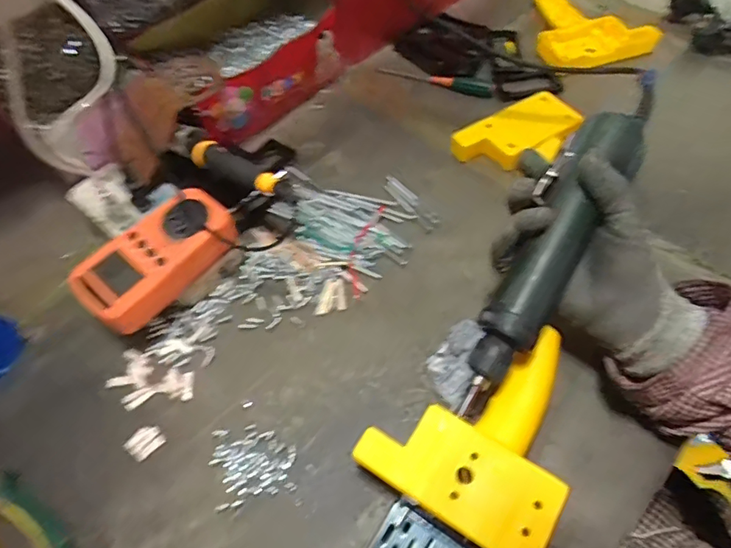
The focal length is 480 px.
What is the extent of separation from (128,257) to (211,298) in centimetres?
7.8

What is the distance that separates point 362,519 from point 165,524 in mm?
140

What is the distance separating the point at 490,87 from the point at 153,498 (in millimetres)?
518

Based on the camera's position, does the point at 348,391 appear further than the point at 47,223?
No

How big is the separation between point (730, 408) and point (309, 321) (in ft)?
1.005

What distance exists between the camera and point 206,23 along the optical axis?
1.903 ft

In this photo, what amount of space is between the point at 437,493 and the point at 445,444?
3.0 cm

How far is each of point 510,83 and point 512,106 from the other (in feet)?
0.233

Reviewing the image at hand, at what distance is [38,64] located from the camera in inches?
21.81

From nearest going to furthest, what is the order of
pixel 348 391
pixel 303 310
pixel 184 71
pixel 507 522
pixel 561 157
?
pixel 507 522 < pixel 561 157 < pixel 348 391 < pixel 303 310 < pixel 184 71

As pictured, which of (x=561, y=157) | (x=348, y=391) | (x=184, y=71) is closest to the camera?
(x=561, y=157)

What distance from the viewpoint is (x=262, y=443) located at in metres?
0.370

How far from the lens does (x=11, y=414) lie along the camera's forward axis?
394 mm

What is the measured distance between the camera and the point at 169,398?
0.392 m

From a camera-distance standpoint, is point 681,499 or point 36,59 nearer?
point 681,499

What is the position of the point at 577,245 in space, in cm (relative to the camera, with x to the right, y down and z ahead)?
(14.8, -2.0, 33.9)

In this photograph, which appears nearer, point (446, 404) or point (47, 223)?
point (446, 404)

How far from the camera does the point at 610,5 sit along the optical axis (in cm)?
63.3

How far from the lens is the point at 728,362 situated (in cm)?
31.1

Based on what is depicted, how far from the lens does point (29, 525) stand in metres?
0.328

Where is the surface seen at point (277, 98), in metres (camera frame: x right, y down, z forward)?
(-0.099, -0.196, 0.542)

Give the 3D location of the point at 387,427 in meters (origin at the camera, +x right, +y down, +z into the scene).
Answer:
(0.017, 0.118, 0.373)

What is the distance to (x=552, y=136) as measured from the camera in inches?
19.87
